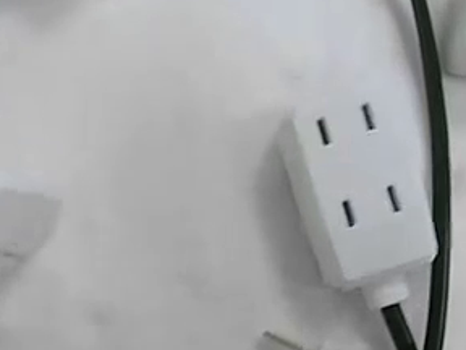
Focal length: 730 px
Would the white rectangular plastic outlet block seen at (358, 190) be too wide for fingers opened to 10mm? (yes/no)
Yes.
Should the white rectangular plastic outlet block seen at (358, 190) be moved right or left so that it lands in the horizontal middle of the photo?
Left.
Horizontally speaking, does the white connected plug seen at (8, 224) need to move left or right to be in the middle of the image?
Right.
